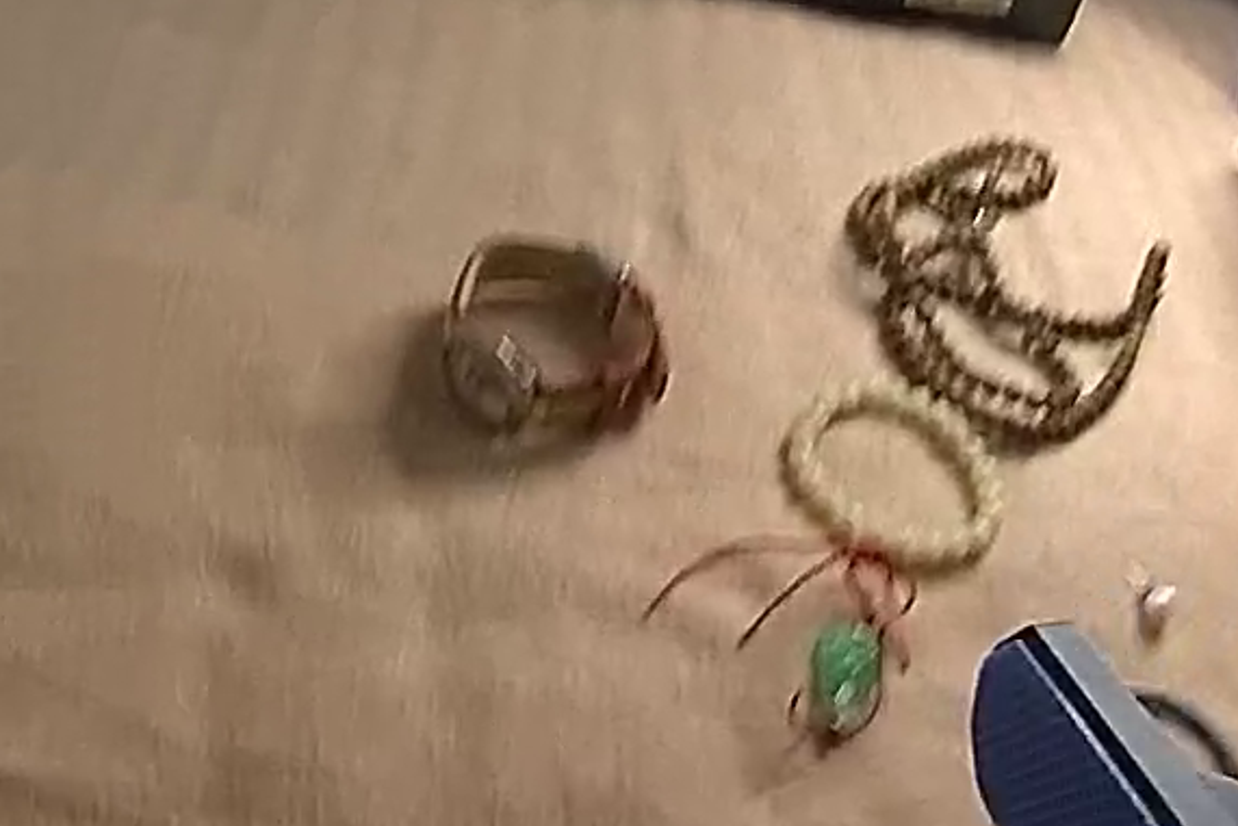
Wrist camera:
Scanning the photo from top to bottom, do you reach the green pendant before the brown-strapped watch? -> no
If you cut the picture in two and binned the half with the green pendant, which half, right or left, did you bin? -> right
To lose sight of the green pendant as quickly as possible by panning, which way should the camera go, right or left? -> left
